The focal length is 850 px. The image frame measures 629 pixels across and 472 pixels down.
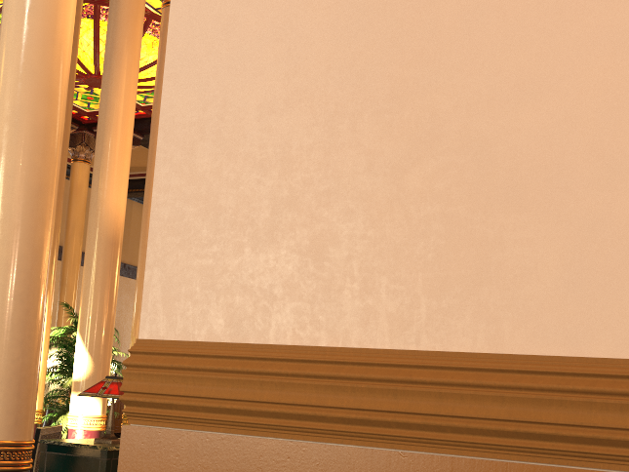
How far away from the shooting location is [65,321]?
15.7 meters

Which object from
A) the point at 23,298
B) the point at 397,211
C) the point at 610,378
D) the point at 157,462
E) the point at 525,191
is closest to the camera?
the point at 610,378

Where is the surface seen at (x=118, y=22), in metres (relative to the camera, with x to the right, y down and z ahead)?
(-1.95, -2.06, 8.76)

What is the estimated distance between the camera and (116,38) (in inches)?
344

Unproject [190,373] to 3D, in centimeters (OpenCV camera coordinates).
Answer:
(-27, 31, 188)

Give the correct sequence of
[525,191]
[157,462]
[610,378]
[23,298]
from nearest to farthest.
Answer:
[610,378] < [525,191] < [157,462] < [23,298]

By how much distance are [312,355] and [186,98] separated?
71cm

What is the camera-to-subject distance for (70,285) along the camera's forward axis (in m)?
15.9

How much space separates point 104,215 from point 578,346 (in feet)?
24.0

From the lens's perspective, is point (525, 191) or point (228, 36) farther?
point (228, 36)

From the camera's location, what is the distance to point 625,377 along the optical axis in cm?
148

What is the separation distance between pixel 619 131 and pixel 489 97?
27 cm

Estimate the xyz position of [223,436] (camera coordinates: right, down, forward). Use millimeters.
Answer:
(-192, 438, 1818)

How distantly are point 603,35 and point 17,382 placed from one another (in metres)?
3.29

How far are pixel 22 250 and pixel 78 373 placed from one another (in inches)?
167

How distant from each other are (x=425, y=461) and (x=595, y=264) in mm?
487

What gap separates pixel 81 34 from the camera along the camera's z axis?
11.8 metres

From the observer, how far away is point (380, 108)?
1.83m

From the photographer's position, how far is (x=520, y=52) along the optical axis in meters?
1.72

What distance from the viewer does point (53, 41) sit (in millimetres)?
4392

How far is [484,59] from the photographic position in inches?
69.0

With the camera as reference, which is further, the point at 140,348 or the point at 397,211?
the point at 140,348
